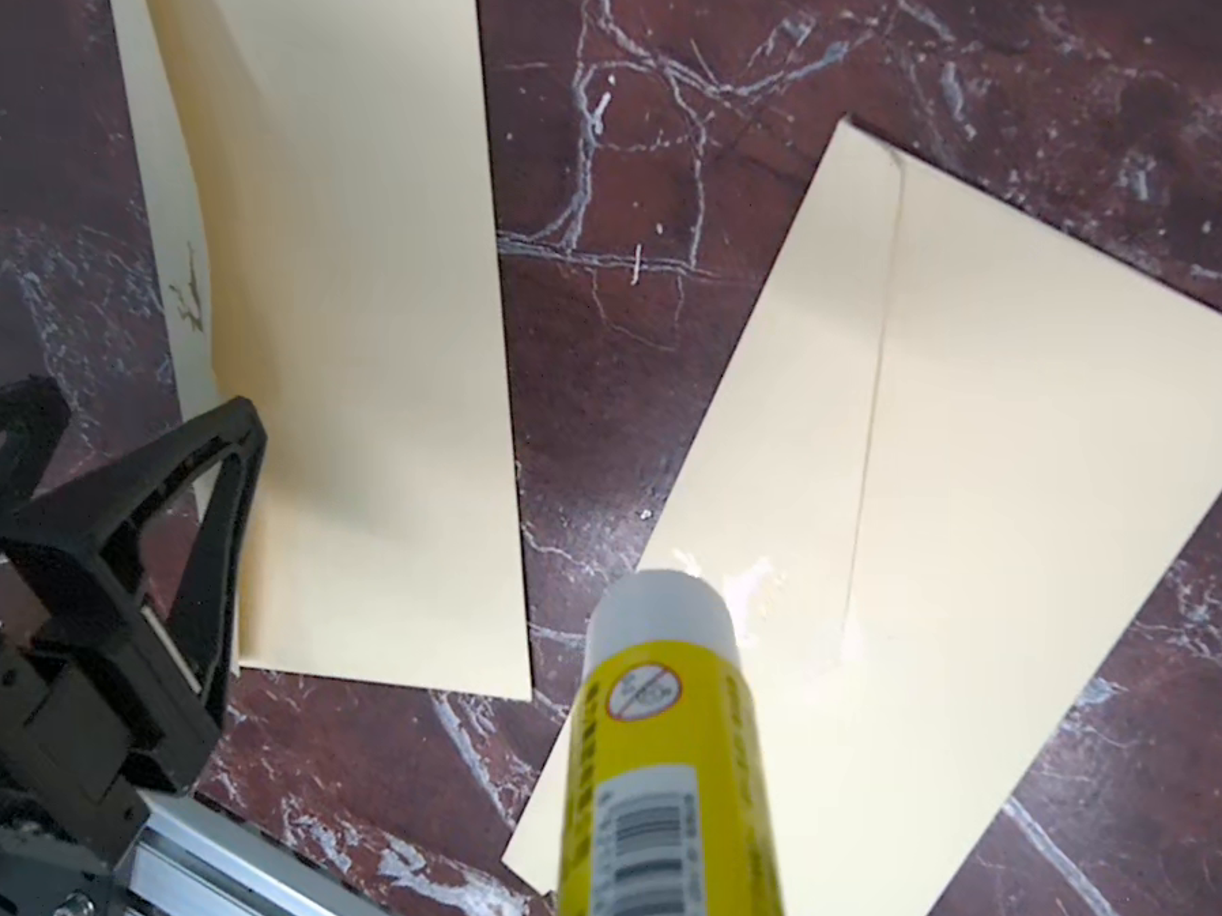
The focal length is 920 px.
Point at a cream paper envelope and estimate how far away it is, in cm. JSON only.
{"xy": [983, 428], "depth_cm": 21.4}
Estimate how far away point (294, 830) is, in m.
0.308
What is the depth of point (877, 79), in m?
0.204
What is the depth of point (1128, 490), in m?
0.209
